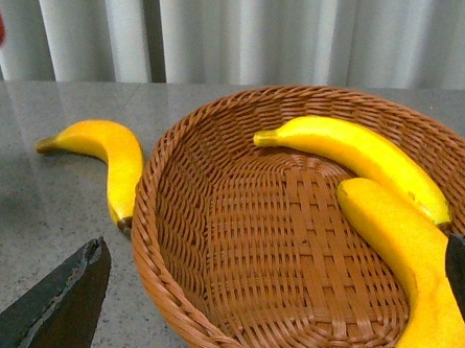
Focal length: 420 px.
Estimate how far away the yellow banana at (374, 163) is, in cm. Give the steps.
Actual span ≈ 15.9 cm
Edges: (284, 124), (442, 193)
Span in pixels = √((442 - 284)² + (193 - 124)²) = 172 px
Depth = focal length × actual span / span in pixels = 420 × 15.9 / 172 = 38.8 cm
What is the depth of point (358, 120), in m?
0.417
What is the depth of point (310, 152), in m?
0.411
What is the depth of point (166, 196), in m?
0.302
